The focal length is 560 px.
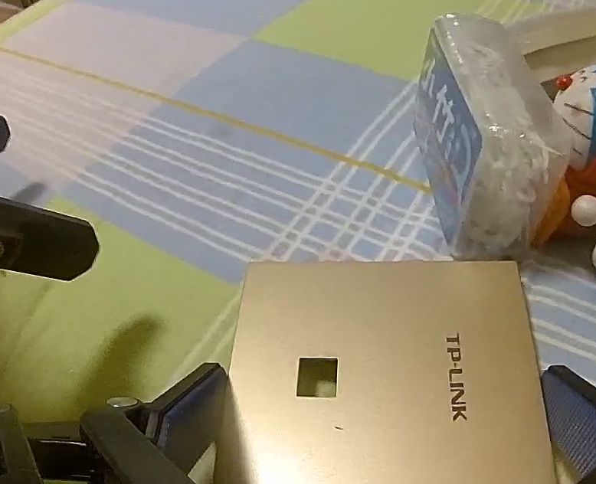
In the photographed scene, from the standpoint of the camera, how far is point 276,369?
5.60 inches

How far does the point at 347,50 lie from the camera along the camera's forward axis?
29.6 cm

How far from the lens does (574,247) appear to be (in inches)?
7.37

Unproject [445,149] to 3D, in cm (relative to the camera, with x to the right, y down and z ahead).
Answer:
(5.0, -3.1, 18.8)

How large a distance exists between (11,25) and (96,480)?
38.2cm

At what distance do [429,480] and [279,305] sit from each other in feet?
0.205

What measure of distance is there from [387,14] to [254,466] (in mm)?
283

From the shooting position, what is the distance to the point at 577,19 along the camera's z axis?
0.208 m

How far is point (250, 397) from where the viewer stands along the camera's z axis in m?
0.138

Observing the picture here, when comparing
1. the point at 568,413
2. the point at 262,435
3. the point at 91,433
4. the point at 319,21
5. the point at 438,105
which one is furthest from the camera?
the point at 319,21

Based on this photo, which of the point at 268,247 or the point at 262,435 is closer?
the point at 262,435

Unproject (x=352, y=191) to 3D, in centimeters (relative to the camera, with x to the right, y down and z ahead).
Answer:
(2.1, -2.0, 22.1)

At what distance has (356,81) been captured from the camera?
0.274 metres

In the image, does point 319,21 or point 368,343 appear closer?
point 368,343

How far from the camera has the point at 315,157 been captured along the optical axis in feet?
0.774

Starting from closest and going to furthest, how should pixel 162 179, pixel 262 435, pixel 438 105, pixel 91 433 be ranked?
pixel 91 433 < pixel 262 435 < pixel 438 105 < pixel 162 179

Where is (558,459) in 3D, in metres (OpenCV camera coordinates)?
(0.060, 0.052, 0.119)

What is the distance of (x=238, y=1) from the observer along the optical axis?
34.9cm

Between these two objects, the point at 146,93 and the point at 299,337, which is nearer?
the point at 299,337

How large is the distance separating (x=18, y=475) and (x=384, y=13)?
1.056 ft

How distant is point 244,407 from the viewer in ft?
0.446

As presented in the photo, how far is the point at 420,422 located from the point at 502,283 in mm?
56

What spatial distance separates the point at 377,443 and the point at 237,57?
230 millimetres
